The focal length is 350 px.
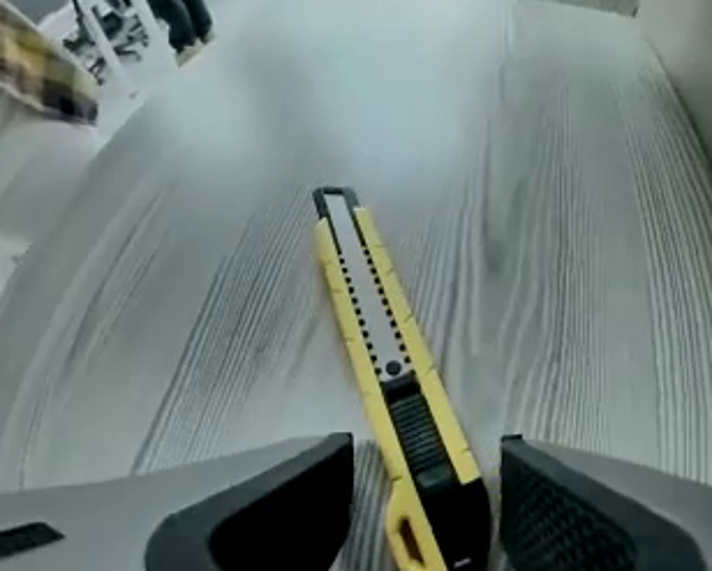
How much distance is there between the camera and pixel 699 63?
0.487ft

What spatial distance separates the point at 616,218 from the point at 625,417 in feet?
0.318

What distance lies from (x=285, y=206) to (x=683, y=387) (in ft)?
0.671

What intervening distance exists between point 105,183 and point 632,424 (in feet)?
1.124

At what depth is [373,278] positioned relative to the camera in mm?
136

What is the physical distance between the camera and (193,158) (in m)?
0.222

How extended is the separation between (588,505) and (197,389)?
0.476ft

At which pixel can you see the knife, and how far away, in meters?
(389, 380), 0.115 meters

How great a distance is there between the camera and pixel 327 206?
0.159 meters

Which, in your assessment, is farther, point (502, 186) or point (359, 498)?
point (502, 186)

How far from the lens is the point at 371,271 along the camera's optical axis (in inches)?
5.44

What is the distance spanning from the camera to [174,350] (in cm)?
15.7

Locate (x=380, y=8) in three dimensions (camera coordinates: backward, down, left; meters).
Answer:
(-0.302, -0.289, -0.015)

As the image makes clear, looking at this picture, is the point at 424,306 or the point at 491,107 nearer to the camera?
the point at 424,306

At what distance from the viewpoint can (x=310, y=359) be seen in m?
0.142

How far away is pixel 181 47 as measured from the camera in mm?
1914

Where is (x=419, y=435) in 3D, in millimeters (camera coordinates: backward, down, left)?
(-105, 48, -19)
